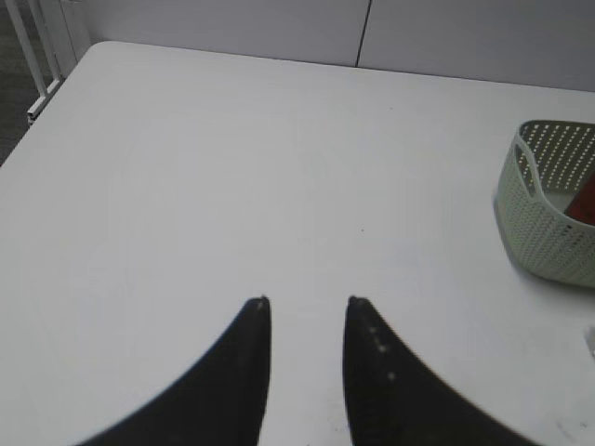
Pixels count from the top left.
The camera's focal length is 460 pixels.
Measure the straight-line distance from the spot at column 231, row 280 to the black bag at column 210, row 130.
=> No black bag in view, so I can't say.
